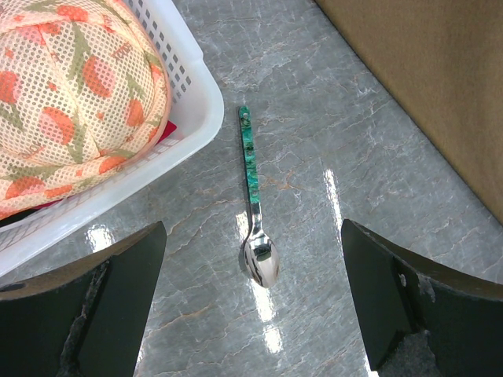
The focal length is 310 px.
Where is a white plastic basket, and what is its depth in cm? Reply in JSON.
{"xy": [196, 113], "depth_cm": 26.9}
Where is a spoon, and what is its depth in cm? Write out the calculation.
Pixel: (261, 254)
Opposite edges: (252, 133), (263, 286)
Apparent size = sqrt((263 - 252)**2 + (286 - 133)**2) = 153 px
Actual size ~ 18.1 cm
Depth = focal length * actual size / apparent size = 310 * 18.1 / 153 = 36.7 cm
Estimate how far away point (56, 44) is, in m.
0.217
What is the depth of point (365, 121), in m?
0.433
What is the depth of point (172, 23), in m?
0.245
